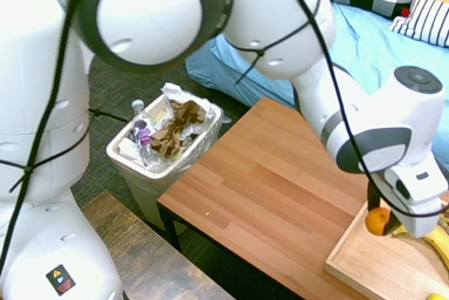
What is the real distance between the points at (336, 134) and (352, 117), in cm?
3.2
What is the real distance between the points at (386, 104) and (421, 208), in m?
0.187
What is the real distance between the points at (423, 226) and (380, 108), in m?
0.227
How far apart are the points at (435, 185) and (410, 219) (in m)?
0.077
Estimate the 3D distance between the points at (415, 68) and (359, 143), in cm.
14.1
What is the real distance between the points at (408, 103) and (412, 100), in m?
0.006
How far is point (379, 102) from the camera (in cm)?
64.2
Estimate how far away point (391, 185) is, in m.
0.783
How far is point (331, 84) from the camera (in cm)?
69.3
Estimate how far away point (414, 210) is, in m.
0.719
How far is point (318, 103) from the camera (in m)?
0.689
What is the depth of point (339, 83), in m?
0.694
